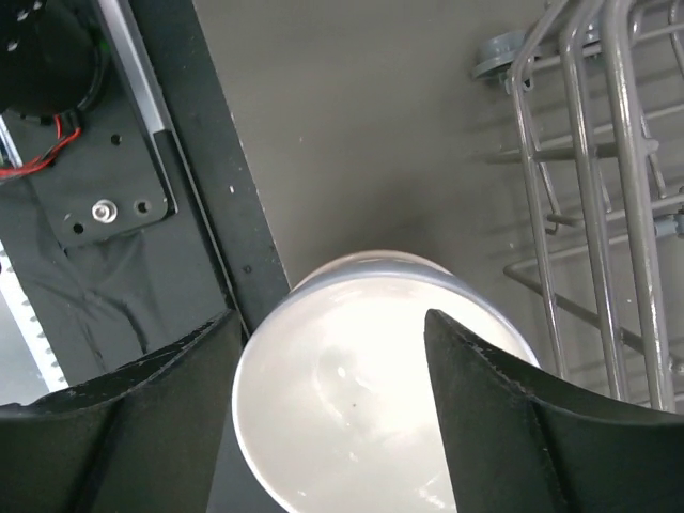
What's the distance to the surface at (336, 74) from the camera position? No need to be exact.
0.24 m
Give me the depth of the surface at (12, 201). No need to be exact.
0.24 m
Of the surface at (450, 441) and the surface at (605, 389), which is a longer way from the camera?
the surface at (605, 389)
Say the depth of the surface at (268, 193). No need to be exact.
0.25 m
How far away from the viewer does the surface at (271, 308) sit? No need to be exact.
0.28 m
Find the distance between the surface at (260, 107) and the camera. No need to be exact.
0.25 m
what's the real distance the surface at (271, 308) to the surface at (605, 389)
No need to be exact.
0.24 m
